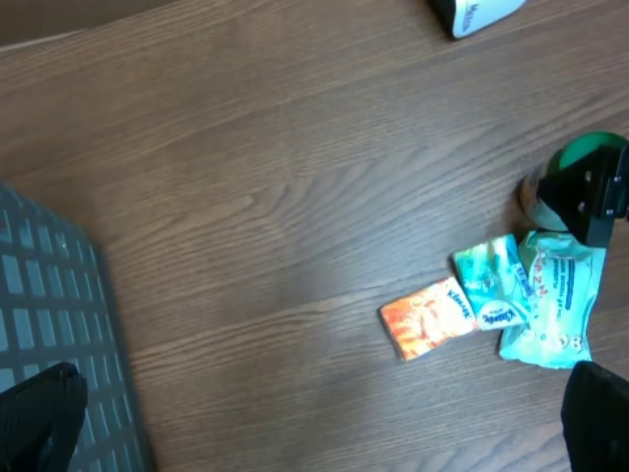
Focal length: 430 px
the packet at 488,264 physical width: 52 mm.
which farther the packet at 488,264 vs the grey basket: The packet.
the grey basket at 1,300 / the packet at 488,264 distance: 365 mm.
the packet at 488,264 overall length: 74 mm.
